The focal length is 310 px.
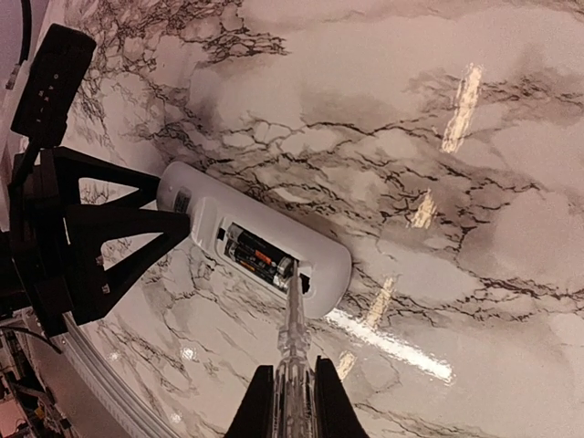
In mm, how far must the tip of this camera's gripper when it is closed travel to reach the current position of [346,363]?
93

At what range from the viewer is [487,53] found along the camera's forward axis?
11.5cm

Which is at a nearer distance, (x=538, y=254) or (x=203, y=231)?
(x=538, y=254)

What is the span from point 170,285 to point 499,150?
24.2cm

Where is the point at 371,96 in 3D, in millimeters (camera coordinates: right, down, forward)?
(44, -61, 147)

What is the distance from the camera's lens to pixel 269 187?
0.18 metres

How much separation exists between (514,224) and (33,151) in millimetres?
228

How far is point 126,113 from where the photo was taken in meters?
0.24

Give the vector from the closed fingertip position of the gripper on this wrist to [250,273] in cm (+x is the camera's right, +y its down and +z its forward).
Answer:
(-2.1, -2.0, 7.9)

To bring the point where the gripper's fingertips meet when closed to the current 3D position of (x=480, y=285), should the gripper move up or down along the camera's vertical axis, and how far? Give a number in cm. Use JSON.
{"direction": "up", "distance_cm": 1.8}

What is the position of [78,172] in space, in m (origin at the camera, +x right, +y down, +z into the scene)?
(-0.133, -0.028, 0.171)

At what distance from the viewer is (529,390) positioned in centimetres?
11.8

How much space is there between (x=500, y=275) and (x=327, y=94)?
12.8cm

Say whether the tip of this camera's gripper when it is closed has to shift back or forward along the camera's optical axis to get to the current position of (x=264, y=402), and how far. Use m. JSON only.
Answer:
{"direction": "back", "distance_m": 0.025}

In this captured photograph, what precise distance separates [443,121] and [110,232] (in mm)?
168

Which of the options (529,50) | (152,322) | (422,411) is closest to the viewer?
(529,50)

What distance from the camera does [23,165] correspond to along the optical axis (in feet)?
0.39

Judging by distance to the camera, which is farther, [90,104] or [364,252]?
[90,104]

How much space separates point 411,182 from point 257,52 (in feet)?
0.39

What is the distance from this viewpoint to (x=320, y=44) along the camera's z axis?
0.15 m

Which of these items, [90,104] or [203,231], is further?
[90,104]

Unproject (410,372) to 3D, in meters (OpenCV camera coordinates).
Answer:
(0.071, 0.088, 0.153)

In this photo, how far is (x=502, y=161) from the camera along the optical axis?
12.0cm

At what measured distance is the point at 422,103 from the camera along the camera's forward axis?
0.14m

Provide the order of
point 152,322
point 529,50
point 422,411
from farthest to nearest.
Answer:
point 152,322
point 422,411
point 529,50

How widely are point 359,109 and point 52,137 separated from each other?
0.488 feet

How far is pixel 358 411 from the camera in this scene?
6.76 inches
